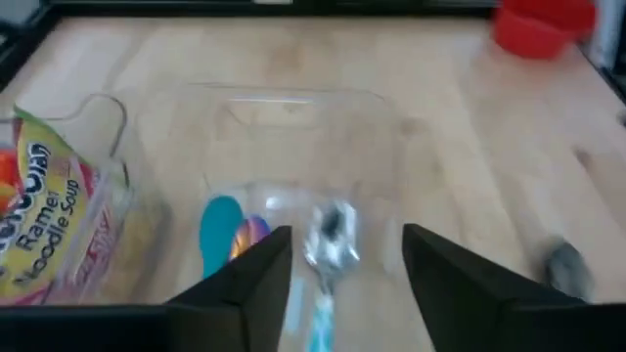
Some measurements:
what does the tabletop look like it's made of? It looks like light-coloured wood.
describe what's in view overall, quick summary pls A light wood surface with a clear container in the middle holding a few utensils, including a metal spoon with a blue handle. On the left is a clear bin with a ramen noodle soup packet in it, and there's a red item at the top right. Dark gripper fingers come in from the bottom, and the image is fairly blurry.
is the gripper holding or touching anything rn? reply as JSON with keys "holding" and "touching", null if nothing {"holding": null, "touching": null}
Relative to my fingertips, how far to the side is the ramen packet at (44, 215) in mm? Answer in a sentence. The side-to-side move that centers the gripper on the ramen packet at (44, 215) is 154 mm left.
